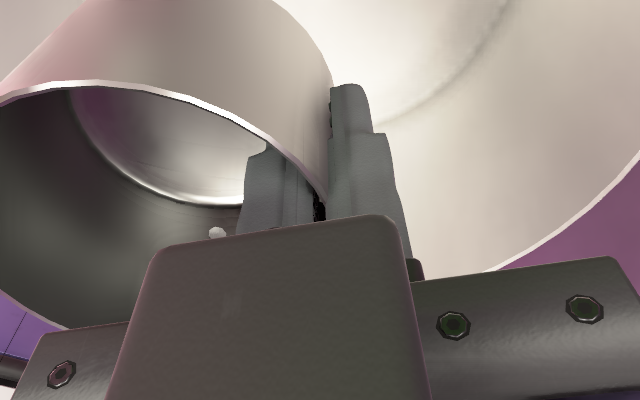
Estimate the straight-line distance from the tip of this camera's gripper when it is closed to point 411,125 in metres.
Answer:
0.289

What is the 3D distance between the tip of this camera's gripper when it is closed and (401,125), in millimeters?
294

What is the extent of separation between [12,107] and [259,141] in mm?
82

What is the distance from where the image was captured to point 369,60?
423 mm

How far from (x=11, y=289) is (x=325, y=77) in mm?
112

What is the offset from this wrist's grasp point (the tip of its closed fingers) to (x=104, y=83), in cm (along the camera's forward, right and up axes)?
(-6.6, -4.2, -0.2)

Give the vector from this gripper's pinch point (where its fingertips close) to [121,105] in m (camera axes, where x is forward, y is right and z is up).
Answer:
(0.020, -0.075, 0.011)

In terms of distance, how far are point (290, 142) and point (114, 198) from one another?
11.1cm

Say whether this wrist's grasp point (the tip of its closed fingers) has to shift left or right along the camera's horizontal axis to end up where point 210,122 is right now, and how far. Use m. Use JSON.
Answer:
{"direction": "left", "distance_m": 0.043}

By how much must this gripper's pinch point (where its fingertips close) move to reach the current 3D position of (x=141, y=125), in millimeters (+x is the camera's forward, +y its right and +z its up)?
(25, -70, 4)

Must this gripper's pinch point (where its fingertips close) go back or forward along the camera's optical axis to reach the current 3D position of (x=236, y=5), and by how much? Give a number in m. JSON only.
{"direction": "back", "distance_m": 0.026}

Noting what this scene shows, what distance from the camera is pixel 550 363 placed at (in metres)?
0.061

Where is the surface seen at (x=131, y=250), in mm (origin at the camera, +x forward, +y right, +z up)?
(178, -70, -19)

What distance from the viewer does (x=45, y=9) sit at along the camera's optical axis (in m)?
0.268

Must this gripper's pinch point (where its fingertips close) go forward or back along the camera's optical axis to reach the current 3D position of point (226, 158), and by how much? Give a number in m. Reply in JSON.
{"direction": "forward", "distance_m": 0.036}

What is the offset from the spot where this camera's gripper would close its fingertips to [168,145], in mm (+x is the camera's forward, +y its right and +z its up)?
(32, -61, -3)

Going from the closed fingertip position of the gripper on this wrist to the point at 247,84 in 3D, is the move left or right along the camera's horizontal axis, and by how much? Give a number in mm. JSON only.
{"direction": "left", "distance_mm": 17}

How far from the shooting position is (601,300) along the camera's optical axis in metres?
0.066

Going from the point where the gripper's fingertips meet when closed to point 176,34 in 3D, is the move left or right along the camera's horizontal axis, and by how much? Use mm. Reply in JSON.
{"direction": "left", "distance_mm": 34}

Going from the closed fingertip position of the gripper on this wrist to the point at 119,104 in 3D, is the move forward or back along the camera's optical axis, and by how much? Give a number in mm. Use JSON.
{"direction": "forward", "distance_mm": 19}
